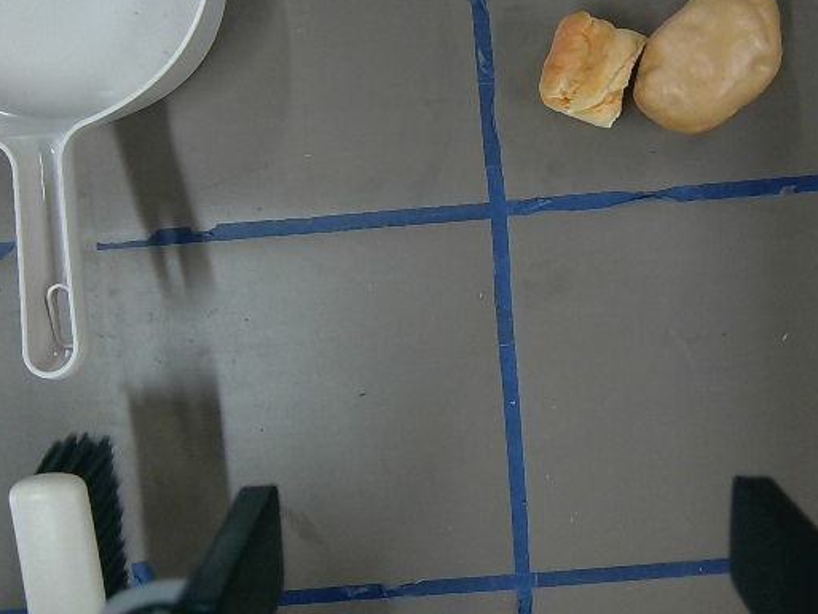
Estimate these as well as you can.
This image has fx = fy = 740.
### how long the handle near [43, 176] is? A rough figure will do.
5 in.

